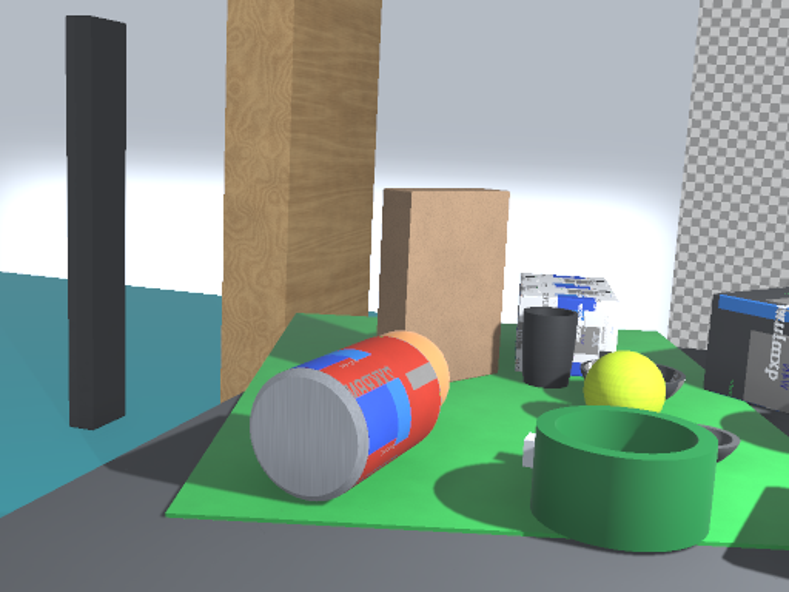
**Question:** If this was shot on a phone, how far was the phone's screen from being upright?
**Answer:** 10°

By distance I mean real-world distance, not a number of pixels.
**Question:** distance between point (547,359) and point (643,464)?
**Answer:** 31.1 cm

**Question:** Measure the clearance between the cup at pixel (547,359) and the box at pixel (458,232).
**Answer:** 2.2 cm

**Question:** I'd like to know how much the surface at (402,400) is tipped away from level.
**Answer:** 68°

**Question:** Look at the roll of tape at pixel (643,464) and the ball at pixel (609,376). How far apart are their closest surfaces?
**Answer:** 8.8 cm

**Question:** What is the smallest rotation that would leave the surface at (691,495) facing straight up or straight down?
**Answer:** 90°

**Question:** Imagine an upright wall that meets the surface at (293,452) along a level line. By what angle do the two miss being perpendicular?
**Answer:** 90°

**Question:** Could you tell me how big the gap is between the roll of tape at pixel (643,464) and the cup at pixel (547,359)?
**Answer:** 21.3 cm

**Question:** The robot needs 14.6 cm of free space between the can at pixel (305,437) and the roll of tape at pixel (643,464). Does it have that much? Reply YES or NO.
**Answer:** NO

